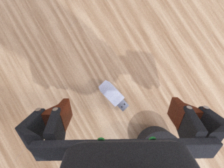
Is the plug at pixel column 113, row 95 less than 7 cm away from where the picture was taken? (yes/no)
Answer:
No
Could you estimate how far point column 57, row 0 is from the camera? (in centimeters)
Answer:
17.2 cm
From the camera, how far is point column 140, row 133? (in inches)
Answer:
6.2 in
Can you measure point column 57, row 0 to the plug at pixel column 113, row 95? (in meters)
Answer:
0.164 m
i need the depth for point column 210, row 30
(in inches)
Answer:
6.7 in
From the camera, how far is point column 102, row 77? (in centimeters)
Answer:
16.4 cm
